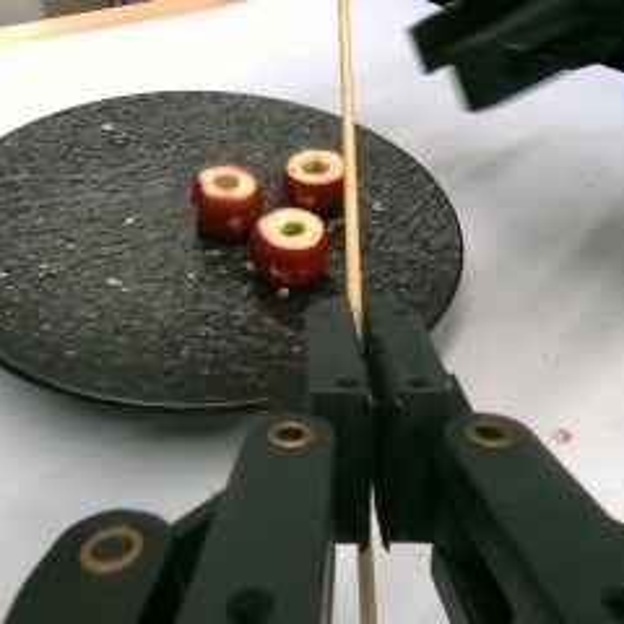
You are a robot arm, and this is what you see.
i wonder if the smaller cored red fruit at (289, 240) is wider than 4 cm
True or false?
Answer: false
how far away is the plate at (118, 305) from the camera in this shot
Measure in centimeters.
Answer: Depth: 20.0 cm.
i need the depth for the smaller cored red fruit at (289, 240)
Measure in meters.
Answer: Approximately 0.209 m.
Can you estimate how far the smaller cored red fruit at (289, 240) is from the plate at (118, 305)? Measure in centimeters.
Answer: My estimate is 6.6 cm.
